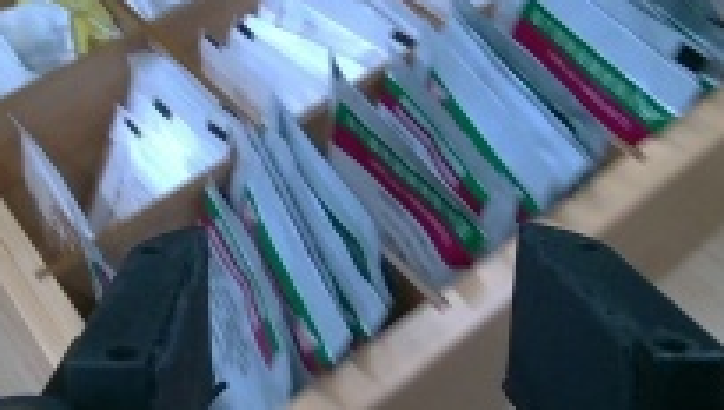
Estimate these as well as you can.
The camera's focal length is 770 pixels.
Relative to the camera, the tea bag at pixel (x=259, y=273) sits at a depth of 184 millimetres.
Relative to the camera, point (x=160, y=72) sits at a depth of 242 millimetres.
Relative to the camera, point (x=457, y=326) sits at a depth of 176 millimetres.
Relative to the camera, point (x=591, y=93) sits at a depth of 221 millimetres.
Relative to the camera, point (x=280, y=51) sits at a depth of 241 millimetres.
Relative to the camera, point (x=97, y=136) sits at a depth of 257 millimetres.
